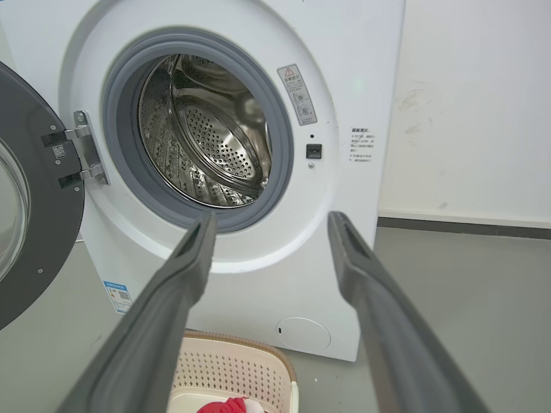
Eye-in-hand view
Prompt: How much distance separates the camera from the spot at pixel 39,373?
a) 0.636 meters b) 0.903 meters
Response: a

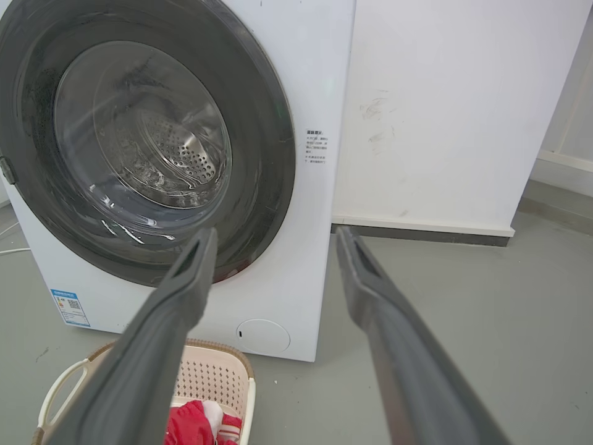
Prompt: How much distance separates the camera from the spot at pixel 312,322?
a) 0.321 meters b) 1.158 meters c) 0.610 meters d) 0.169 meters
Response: c

